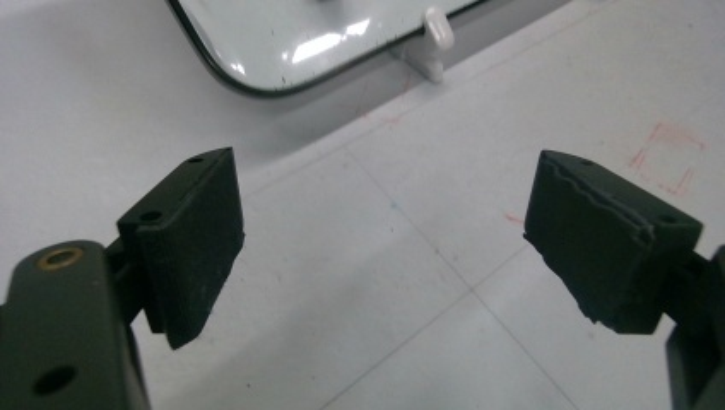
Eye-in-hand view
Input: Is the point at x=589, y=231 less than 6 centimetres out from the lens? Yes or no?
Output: no
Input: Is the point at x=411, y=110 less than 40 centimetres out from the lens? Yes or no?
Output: yes
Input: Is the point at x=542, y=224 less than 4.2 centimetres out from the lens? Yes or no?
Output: no
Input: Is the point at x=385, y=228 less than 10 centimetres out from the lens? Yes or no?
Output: no
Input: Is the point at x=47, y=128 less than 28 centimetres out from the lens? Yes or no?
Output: yes
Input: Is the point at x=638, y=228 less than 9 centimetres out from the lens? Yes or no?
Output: yes
